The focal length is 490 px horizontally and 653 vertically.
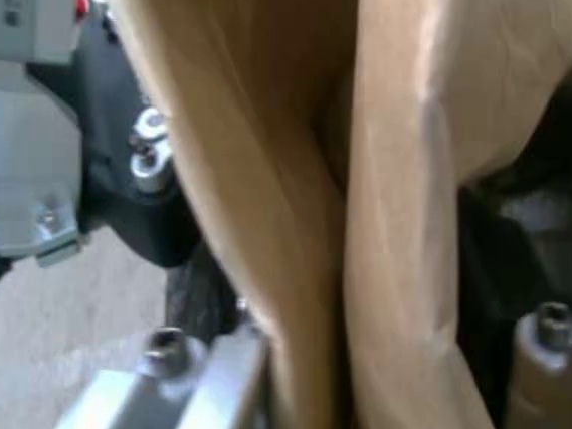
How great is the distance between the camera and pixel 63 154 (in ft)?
0.699

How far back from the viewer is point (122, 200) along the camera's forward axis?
21.0 cm

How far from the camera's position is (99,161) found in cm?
21.2

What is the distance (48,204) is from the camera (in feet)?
0.708

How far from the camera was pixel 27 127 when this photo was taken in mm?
207

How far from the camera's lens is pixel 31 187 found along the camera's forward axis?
213 millimetres

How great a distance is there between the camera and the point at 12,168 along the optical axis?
0.687 ft

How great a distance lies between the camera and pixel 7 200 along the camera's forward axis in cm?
21.2

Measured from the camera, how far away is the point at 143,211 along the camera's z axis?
20.8 cm
